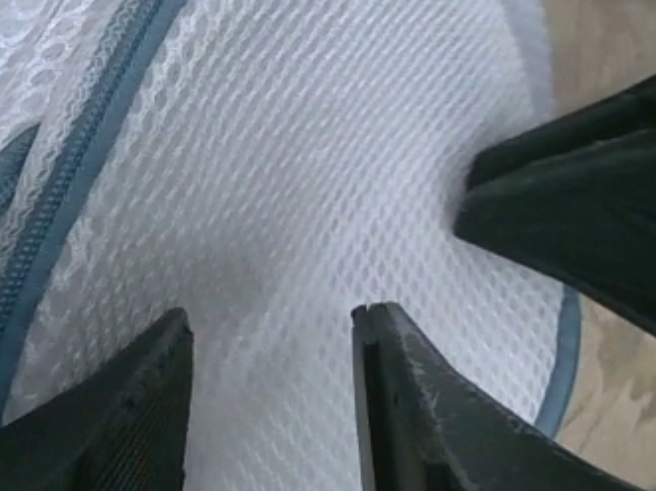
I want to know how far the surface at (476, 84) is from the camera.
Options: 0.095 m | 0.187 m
0.187 m
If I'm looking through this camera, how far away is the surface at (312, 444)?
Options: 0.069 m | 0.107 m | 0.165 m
0.165 m
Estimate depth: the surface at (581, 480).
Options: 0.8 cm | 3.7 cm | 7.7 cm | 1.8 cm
7.7 cm
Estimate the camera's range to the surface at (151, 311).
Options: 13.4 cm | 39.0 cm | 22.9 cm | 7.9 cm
13.4 cm
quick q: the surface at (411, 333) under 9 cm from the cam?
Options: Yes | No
No
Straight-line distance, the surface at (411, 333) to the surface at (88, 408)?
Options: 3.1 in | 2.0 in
2.0 in
